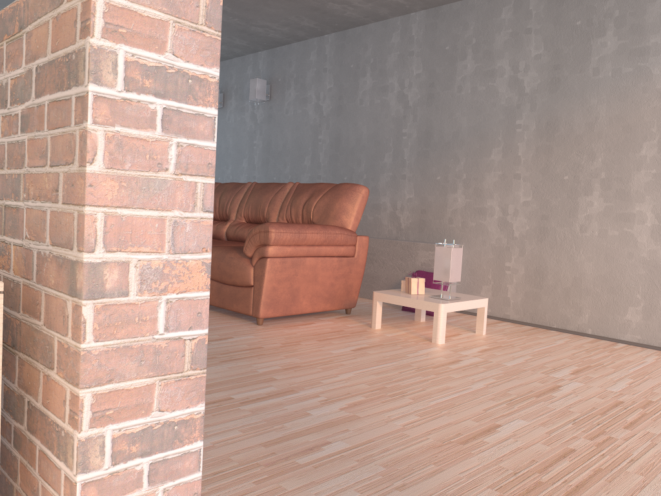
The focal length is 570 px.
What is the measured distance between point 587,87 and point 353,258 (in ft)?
6.42

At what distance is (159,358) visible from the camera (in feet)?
2.79

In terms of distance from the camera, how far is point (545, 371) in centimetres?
289

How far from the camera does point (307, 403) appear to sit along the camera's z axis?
86.5 inches

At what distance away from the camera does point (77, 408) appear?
775 millimetres

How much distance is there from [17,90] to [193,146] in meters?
0.34

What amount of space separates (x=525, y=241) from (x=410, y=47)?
1.96 metres

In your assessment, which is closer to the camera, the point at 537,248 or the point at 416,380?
the point at 416,380

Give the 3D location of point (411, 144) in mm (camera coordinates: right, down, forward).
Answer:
(693, -880, 4893)

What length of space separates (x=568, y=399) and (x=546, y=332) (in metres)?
1.57

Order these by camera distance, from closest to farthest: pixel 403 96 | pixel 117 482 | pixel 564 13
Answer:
pixel 117 482 → pixel 564 13 → pixel 403 96

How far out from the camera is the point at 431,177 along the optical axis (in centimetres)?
475

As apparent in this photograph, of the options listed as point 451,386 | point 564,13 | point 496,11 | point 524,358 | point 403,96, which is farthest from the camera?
point 403,96

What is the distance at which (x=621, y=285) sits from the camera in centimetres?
371

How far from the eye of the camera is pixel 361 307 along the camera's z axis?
4559 mm

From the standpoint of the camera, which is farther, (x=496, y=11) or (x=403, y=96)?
(x=403, y=96)

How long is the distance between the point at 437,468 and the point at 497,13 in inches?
146

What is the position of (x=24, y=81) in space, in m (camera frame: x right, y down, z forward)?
(-0.49, -0.27, 0.92)

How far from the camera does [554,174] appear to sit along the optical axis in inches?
158

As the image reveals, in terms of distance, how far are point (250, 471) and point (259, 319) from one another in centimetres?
202

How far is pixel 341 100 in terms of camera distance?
548 centimetres

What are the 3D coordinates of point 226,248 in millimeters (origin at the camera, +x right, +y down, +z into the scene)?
(-711, 7, 3907)

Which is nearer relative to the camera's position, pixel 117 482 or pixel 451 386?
pixel 117 482
